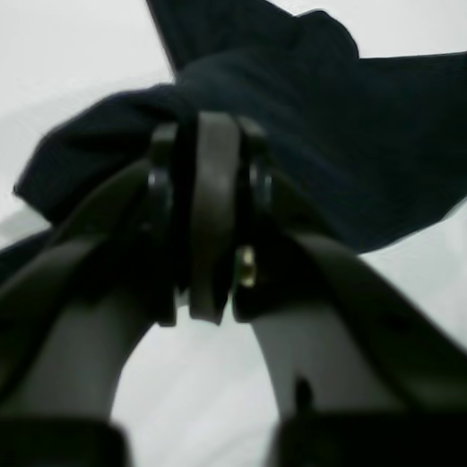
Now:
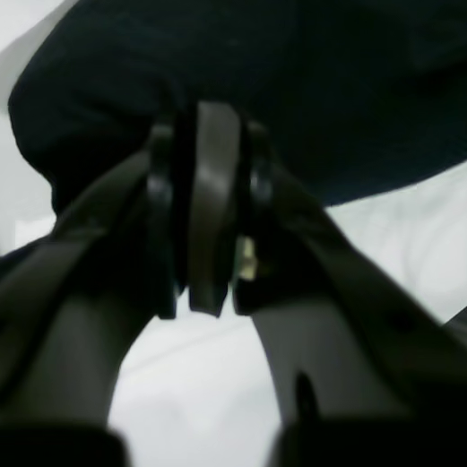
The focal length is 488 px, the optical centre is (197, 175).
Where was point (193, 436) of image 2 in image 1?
out of view
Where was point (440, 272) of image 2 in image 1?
hidden
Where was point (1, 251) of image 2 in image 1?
out of view
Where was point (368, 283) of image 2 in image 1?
on the gripper
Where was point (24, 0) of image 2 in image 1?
out of view
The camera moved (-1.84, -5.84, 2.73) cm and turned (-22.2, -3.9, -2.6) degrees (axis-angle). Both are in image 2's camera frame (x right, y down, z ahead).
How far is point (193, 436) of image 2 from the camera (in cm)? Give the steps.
In image 1: out of view, so can't triangulate
Estimated depth ≈ 33.0 cm
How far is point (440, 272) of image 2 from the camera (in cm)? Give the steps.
In image 1: hidden, so can't triangulate
Estimated depth ≈ 41.6 cm
